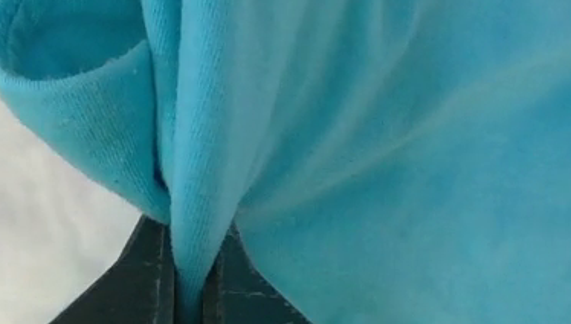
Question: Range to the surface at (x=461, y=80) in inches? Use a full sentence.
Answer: The camera sees the surface at (x=461, y=80) at a depth of 7.8 inches.

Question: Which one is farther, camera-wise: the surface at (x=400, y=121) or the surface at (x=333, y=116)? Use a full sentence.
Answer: Between the surface at (x=400, y=121) and the surface at (x=333, y=116), the object deeper in the scene is the surface at (x=400, y=121).

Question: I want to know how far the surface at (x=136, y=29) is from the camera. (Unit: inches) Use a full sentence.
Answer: The z-distance from the camera to the surface at (x=136, y=29) is 5.3 inches.

